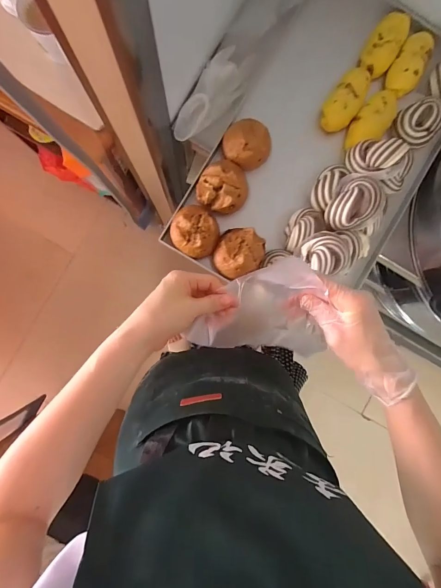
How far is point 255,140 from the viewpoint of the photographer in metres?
0.534

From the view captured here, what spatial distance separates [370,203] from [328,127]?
0.172 m

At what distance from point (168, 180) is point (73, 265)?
77.9 centimetres

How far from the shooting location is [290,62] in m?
0.637

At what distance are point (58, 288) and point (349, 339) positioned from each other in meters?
1.331

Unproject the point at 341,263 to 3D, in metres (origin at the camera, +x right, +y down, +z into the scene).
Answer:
(0.203, -0.051, 0.531)

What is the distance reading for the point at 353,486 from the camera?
978 millimetres

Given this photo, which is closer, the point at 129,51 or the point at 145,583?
the point at 145,583

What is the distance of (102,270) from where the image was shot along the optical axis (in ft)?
4.503

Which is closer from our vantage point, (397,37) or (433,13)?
(397,37)

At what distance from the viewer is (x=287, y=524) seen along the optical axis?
9.29 inches

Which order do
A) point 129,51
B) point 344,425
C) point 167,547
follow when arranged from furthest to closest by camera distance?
point 344,425
point 129,51
point 167,547

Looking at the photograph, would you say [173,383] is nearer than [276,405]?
No

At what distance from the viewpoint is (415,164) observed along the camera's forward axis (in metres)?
0.624

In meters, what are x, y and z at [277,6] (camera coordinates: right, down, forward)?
(0.101, -0.513, 0.567)

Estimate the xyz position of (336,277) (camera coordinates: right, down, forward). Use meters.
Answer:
(0.199, -0.028, 0.544)

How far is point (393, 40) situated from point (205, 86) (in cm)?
34.6

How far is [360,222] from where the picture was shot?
0.549 meters

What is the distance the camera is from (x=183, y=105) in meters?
0.585

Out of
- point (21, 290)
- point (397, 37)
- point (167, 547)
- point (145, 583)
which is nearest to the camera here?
point (145, 583)

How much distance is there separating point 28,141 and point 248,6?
89.3 cm

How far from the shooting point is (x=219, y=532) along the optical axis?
227 mm

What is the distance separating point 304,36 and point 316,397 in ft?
3.396
